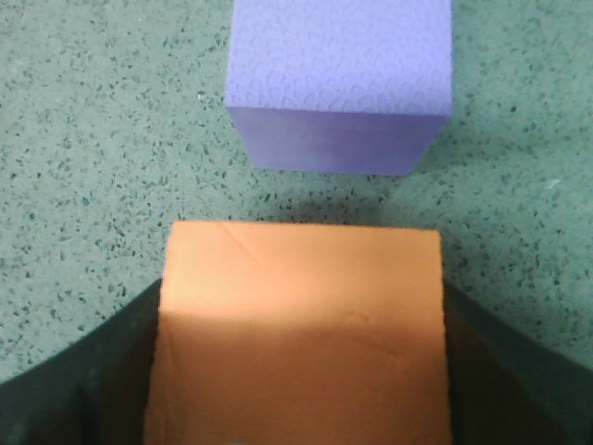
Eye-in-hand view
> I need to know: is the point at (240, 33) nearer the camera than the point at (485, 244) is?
Yes.
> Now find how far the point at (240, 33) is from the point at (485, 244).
4.5 inches.
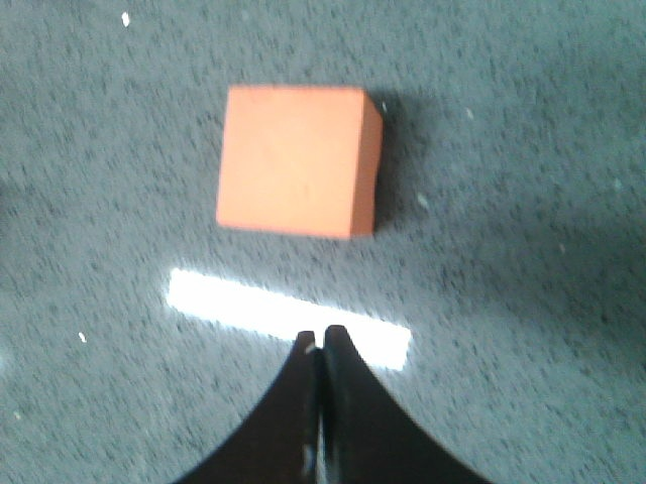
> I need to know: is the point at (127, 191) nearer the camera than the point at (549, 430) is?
No.
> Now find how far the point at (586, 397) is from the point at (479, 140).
5.1 inches.
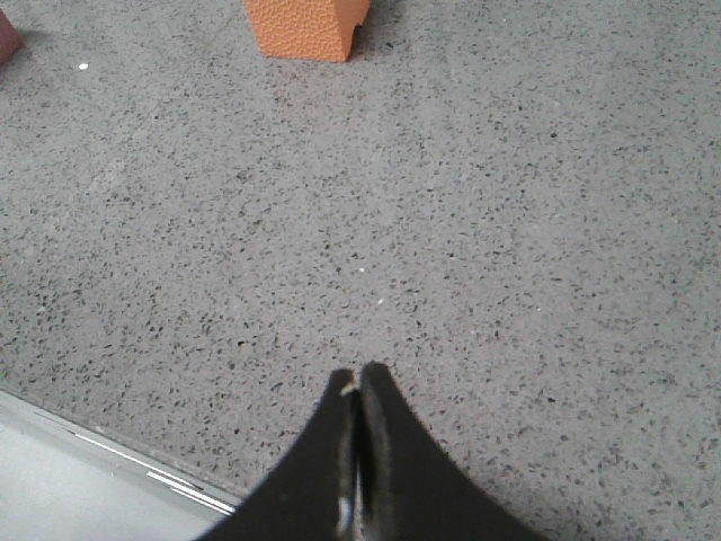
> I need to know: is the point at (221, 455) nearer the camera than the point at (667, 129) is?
Yes.
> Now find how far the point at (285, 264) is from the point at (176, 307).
2.2 inches.
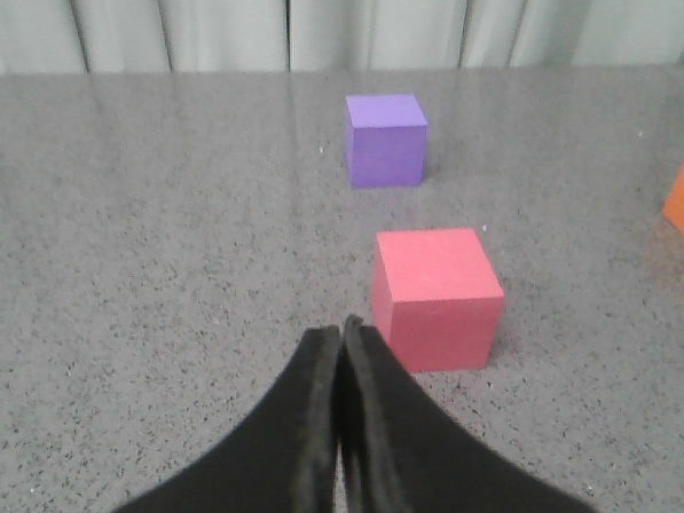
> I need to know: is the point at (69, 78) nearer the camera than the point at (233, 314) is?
No.
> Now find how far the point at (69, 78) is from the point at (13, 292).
14.8 inches.
